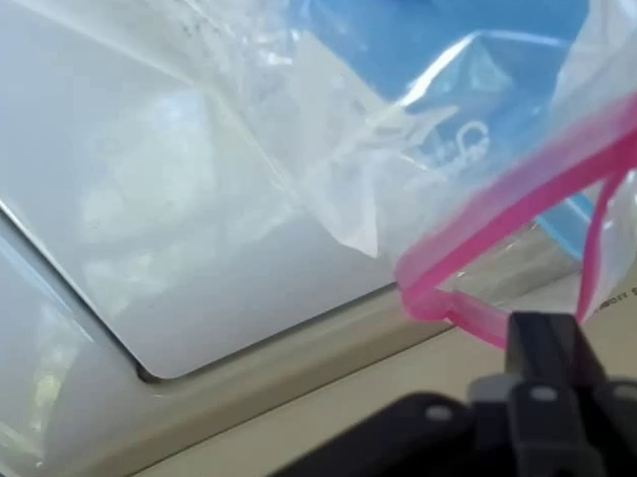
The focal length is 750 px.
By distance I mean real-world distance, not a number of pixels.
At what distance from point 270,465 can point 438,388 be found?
0.297 ft

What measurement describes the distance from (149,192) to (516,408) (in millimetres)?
217

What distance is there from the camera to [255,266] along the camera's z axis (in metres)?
0.34

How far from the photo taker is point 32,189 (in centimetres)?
29.4

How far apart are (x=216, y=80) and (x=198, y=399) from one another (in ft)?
0.58

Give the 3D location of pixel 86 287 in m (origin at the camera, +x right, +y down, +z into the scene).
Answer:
(-0.097, 0.021, 0.328)

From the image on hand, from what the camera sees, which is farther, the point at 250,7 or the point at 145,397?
the point at 145,397

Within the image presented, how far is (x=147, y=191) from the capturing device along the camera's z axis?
0.30 metres

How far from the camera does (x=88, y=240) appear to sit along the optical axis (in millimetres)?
313

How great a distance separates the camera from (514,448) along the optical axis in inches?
3.96

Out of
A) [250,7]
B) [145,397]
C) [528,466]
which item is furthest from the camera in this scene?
[145,397]

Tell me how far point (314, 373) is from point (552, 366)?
0.875 ft

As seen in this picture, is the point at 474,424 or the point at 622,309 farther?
the point at 622,309

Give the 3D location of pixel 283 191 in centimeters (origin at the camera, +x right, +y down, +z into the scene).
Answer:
(-1.4, -2.0, 31.8)

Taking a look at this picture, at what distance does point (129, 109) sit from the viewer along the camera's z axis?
0.28 meters

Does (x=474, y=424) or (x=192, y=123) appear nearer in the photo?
(x=474, y=424)

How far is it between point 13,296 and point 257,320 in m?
0.10

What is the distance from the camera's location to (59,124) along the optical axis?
0.917 ft

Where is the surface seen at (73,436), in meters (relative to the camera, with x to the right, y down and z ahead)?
(-0.120, 0.099, 0.379)

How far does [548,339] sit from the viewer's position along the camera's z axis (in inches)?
5.68

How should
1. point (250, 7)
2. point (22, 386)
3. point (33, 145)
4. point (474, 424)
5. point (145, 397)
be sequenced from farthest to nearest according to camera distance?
point (145, 397), point (22, 386), point (33, 145), point (250, 7), point (474, 424)

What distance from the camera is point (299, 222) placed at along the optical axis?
0.33 m

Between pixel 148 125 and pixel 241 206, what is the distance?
5.3 cm
